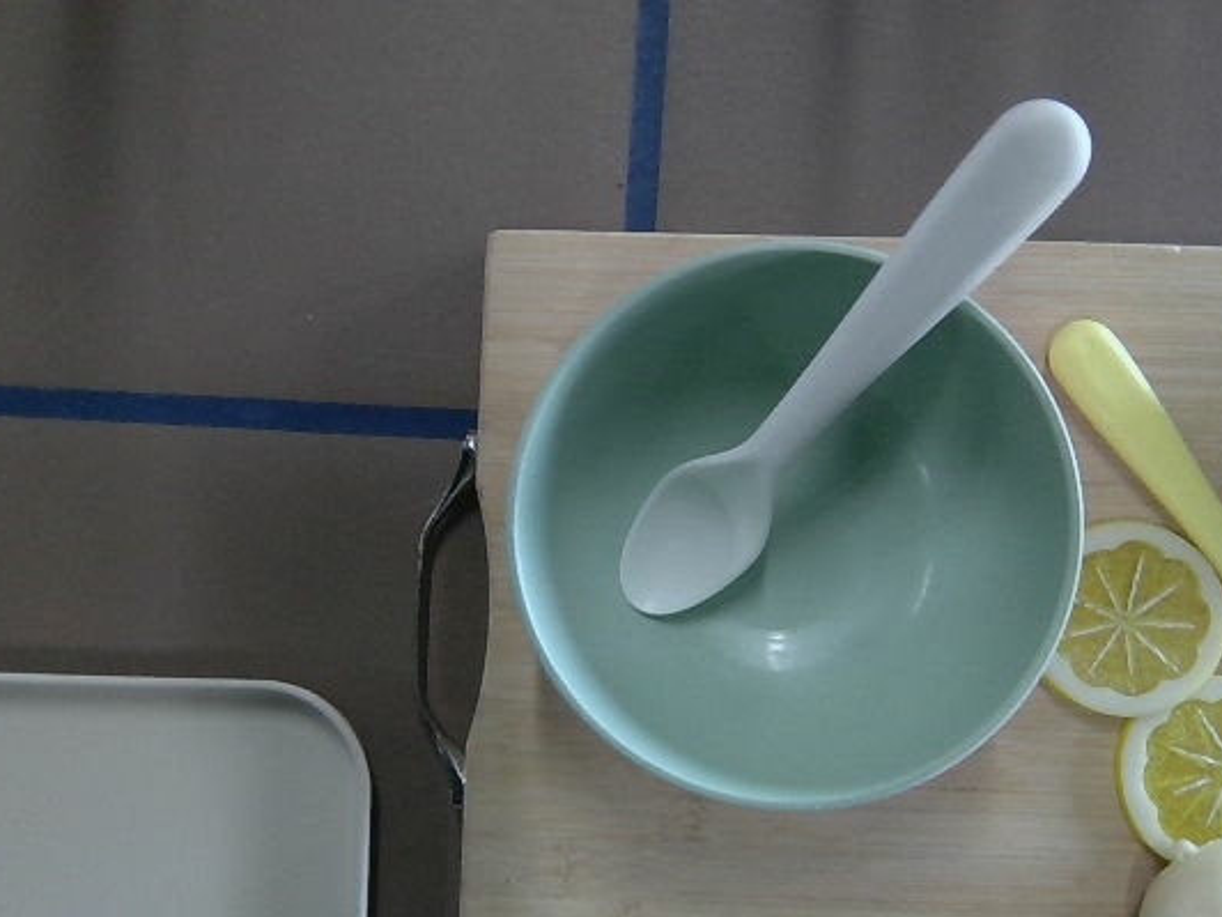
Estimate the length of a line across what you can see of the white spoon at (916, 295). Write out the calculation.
Actual size ≈ 16.0 cm
Edges: (631, 602), (1081, 120)
Apparent size = √((1081 - 631)² + (602 - 120)²) = 659 px
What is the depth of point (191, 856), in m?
0.345
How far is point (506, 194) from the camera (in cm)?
34.5
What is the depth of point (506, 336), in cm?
32.9
